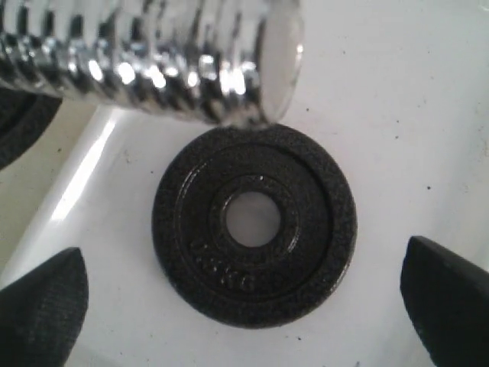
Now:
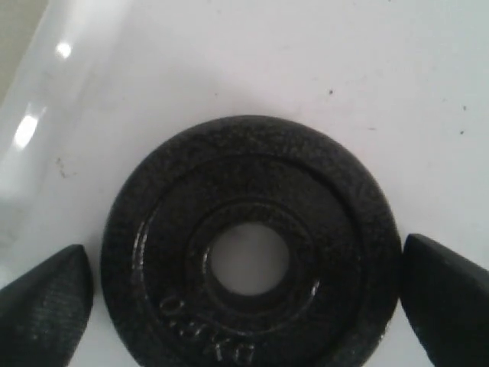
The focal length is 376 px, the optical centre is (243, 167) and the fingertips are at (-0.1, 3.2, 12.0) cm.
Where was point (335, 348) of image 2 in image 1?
[311, 279]
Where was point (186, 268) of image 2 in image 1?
[209, 219]
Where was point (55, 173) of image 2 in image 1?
[122, 159]
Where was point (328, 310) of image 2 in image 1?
[306, 253]
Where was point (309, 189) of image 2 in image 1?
[293, 168]
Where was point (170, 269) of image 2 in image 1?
[199, 220]
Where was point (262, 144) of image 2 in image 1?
[261, 136]
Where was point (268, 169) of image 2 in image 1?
[266, 154]
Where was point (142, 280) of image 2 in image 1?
[179, 227]
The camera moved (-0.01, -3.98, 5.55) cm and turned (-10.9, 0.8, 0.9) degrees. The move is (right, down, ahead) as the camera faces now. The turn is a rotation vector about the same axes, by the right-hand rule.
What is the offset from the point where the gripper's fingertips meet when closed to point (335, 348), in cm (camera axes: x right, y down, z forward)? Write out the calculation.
In image 1: (311, 279)
Lens distortion: small
Corrected for the turn = (311, 279) rotated by (10.9, -0.8, -0.9) degrees = (304, 203)
Shift in y = 203 - 348 = -145 px
Pixels from centre = 203 - 167 = 36 px
Depth = (focal length · move down - pixels from centre · move ahead) / shift = (376 · (-3.98) - 36 · 5.55) / (-145) = (-1496.48 - 199.8) / (-145) = -1696.28 / (-145) = 11.7 cm
Right of the camera = (x - centre x) · depth / focal length = (335 - 243) · 11.7 / 376 = 2.9 cm
Down from the camera = (y - centre y) · depth / focal length = (348 - 167) · 11.7 / 376 = 5.6 cm
Offset = (right, down, depth) - fingertips = (2.9, 5.6, 11.7) - (-0.1, 3.2, 12.0) = (3.0, 2.4, -0.3) cm
Between the fingers? no
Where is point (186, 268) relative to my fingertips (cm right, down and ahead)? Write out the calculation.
In image 1: (209, 219)
Lens distortion: small
Corrected for the turn = (209, 219) rotated by (10.9, -0.8, -0.9) degrees = (204, 148)
Shift in y = 148 - 268 = -120 px
Pixels from centre = 148 - 167 = -19 px
Depth = (focal length · move down - pixels from centre · move ahead) / shift = (376 · (-3.98) - (-19) · 5.55) / (-120) = (-1496.48 - (-105.45)) / (-120) = -1391.03 / (-120) = 11.6 cm
Right of the camera = (x - centre x) · depth / focal length = (186 - 243) · 11.6 / 376 = -1.8 cm
Down from the camera = (y - centre y) · depth / focal length = (268 - 167) · 11.6 / 376 = 3.1 cm
Offset = (right, down, depth) - fingertips = (-1.8, 3.1, 11.6) - (-0.1, 3.2, 12.0) = (-1.7, -0.1, -0.4) cm
Between the fingers? yes
